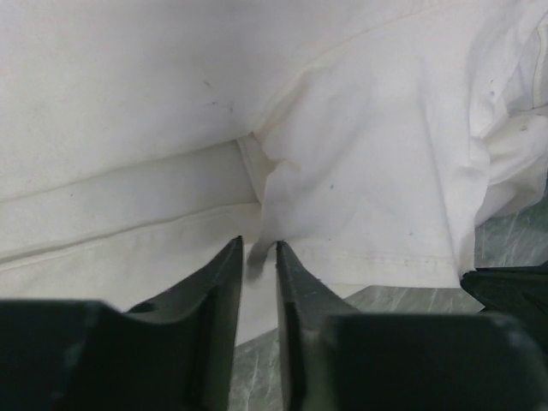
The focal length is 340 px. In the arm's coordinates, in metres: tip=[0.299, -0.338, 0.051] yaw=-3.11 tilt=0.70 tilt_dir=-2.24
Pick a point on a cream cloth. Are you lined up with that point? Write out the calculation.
Cream cloth: pixel (360, 154)
Going straight down, the gripper lands at: (229, 219)
Gap right in the image ≈ 0.067 m
Gap up in the image ≈ 0.033 m
Image right, in the arm's axes = (cos(yaw), sin(yaw)) = (cos(-3.11), sin(-3.11)) = (-1.000, -0.032)
Image up, in the arm's axes = (-sin(yaw), cos(yaw)) = (0.032, -1.000)
Move = gap right × image right + gap up × image up = 0.067 × (-1.000, -0.032) + 0.033 × (0.032, -1.000) = (-0.066, -0.035) m
Target = tip + move = (0.299, -0.338) + (-0.066, -0.035) = (0.233, -0.373) m
Distance to move = √((-0.066)² + (-0.035)²) = 0.075 m
Lined up (within 0.02 m)? 0.075 ≥ 0.02, so no
